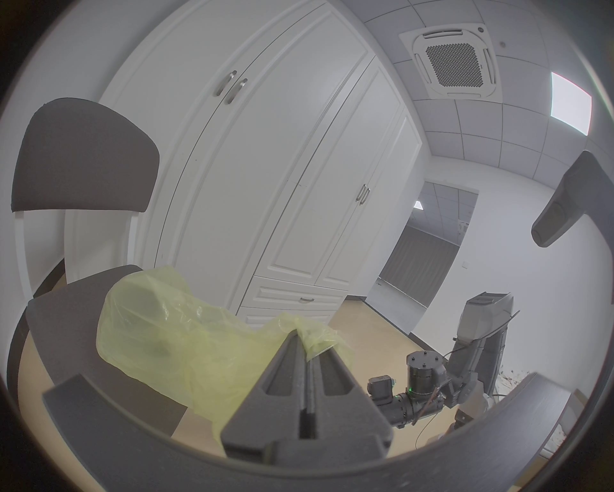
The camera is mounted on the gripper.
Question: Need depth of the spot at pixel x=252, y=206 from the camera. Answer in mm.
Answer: 599 mm

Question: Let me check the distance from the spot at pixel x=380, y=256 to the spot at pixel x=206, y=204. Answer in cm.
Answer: 255.7 cm

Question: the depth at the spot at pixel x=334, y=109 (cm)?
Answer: 59.6 cm

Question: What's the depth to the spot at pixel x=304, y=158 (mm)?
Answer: 631 mm

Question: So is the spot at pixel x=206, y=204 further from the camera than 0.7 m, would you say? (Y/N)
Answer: N

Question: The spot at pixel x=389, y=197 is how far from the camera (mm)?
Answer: 1059 mm

